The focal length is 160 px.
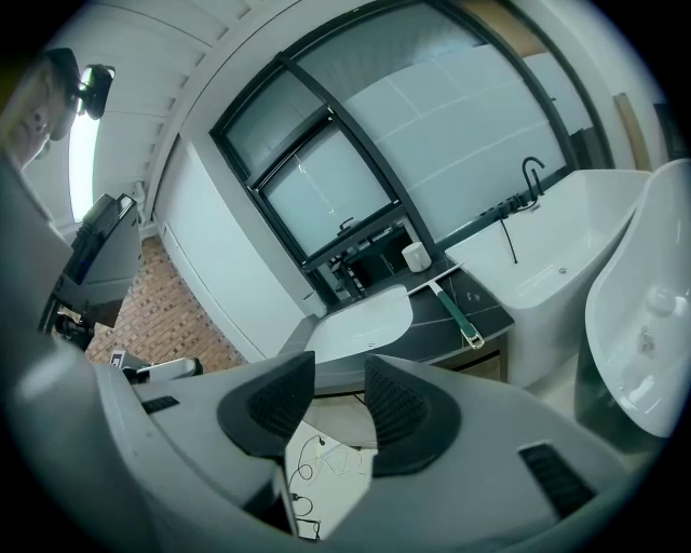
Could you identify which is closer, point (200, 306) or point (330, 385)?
point (330, 385)

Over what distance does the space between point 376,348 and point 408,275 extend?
13.19 inches

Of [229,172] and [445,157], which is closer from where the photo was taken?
[445,157]

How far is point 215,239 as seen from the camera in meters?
1.06

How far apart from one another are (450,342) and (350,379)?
0.761 feet

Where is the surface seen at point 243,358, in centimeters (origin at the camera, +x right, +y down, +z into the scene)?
(-123.4, 106.2, 169.5)

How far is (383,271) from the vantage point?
1263 mm

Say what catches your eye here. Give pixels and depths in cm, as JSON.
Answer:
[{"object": "squeegee", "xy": [455, 308], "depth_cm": 29.2}, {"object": "tabletop", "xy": [488, 308], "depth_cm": 25.3}]

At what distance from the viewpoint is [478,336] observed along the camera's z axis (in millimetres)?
221

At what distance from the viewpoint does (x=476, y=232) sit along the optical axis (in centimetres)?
92.2

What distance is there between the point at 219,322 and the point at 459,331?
2122 mm

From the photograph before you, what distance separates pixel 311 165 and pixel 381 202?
569 mm

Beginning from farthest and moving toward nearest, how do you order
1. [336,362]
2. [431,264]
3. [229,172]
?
[229,172], [431,264], [336,362]

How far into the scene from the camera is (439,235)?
3.391 ft

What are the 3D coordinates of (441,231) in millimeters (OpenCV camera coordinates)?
(693, -290, 1021)

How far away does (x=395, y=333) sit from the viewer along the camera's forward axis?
38.2cm

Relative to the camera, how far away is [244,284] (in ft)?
3.79

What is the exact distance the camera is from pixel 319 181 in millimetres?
1067
